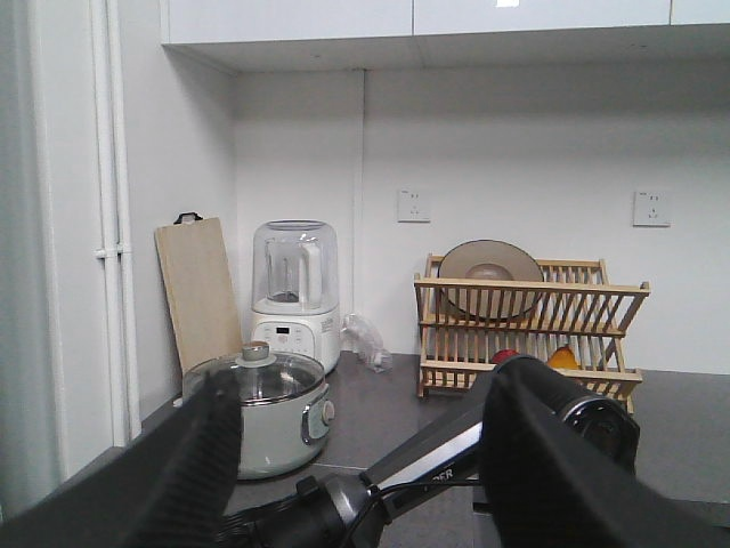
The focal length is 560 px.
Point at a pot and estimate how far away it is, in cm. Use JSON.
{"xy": [268, 412], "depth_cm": 86.5}
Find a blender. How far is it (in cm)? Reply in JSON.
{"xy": [294, 280], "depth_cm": 131.9}
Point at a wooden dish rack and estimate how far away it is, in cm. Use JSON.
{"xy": [530, 325], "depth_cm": 122.3}
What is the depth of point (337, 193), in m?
1.47
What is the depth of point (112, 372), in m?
0.98
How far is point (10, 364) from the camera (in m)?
0.78
